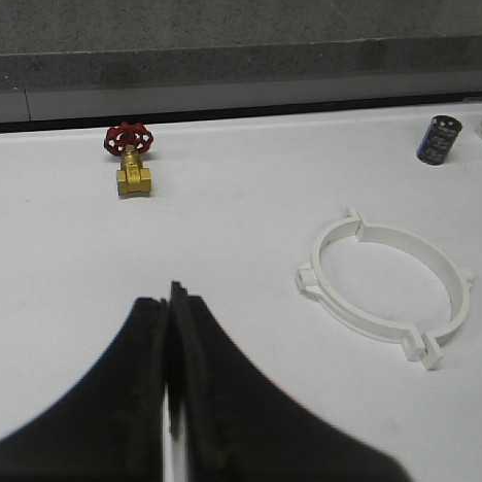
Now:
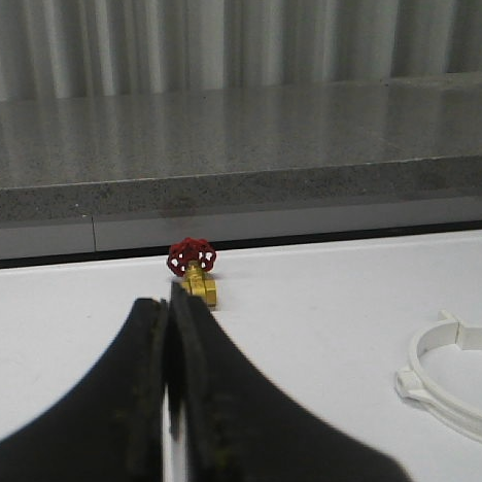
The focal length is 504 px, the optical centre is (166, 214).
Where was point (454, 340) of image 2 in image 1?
[354, 233]
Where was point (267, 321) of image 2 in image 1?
[196, 210]
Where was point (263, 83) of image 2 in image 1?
out of view
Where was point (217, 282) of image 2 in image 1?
[152, 167]
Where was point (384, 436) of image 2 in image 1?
[280, 325]
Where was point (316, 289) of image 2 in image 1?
[244, 175]
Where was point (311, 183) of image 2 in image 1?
[253, 61]
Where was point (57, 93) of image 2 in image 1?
out of view
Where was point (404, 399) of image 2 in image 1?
[301, 291]
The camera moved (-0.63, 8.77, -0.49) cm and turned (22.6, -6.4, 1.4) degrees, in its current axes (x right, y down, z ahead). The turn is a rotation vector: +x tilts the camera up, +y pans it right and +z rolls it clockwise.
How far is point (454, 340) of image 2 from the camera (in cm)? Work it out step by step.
Same point in image 1: (354, 233)
Lens distortion: small
Without the rotation = (354, 233) rotated by (-22.6, 6.4, -1.4) degrees = (448, 447)
Shift in y = 447 - 340 = 107 px
Pixels from centre = 447 - 214 = 233 px
Depth = (focal length * move down - pixels from centre * move ahead) / shift = (504 * 8.77 - 233 * (-0.49)) / 107 = (4420.08 - (-114.17)) / 107 = 4534.25 / 107 = 42.4 cm
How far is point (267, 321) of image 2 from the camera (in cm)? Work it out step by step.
Same point in image 1: (196, 210)
Lens distortion: small
Without the rotation = (196, 210) rotated by (-22.6, 6.4, -1.4) degrees = (261, 419)
Shift in y = 419 - 321 = 98 px
Pixels from centre = 419 - 214 = 205 px
Depth = (focal length * move down - pixels from centre * move ahead) / shift = (504 * 8.77 - 205 * (-0.49)) / 98 = (4420.08 - (-100.45)) / 98 = 4520.53 / 98 = 46.1 cm
